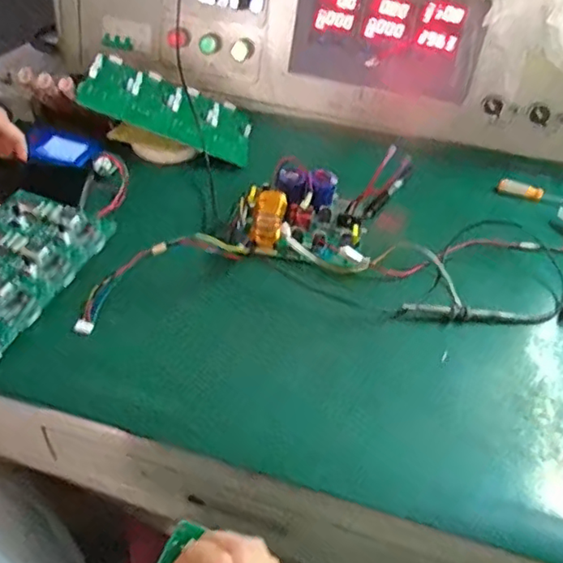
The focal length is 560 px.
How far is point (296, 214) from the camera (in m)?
0.640
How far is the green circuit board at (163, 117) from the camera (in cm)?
77.7
